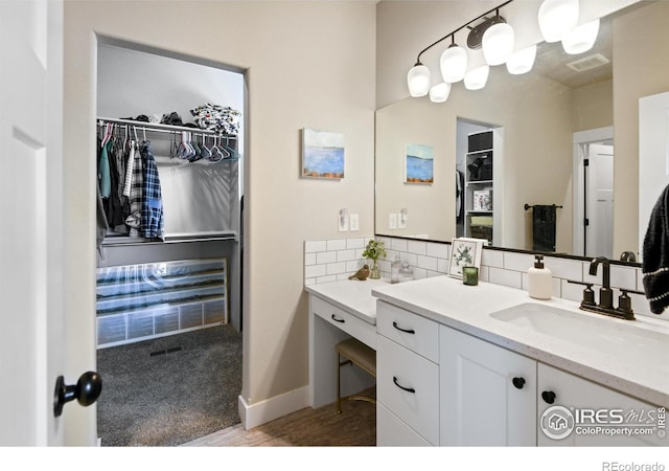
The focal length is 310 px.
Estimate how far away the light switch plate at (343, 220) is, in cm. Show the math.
Edges: (343, 208), (343, 232)
Real size ≈ 15.8 cm
Size in the image = 232 - 208 = 24 px
Depth = focal length · real size / size in the image = 310 · 15.8 / 24 = 204.1 cm
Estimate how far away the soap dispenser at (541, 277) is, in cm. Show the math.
Edges: (539, 254), (540, 300)
Real size ≈ 18.8 cm
Size in the image = √((540 - 539)² + (300 - 254)²) = 46 px
Depth = focal length · real size / size in the image = 310 · 18.8 / 46 = 126.7 cm
